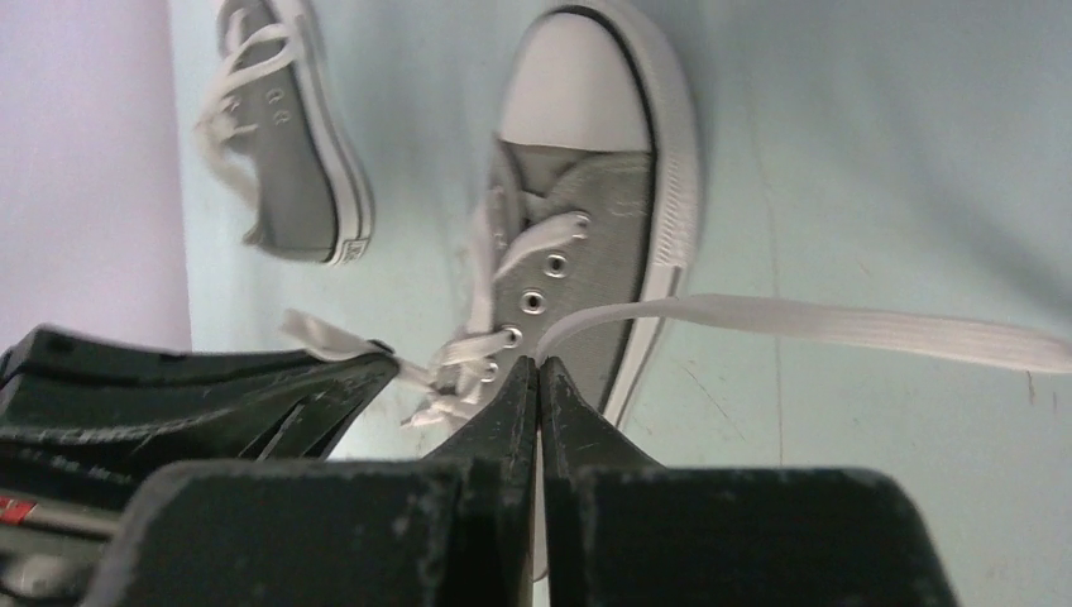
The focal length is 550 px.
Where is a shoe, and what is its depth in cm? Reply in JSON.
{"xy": [269, 120], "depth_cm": 33.9}
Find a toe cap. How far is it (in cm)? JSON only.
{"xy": [574, 108], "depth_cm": 19.3}
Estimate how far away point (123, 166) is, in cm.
61.0
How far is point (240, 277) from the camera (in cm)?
52.3
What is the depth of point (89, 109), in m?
0.58
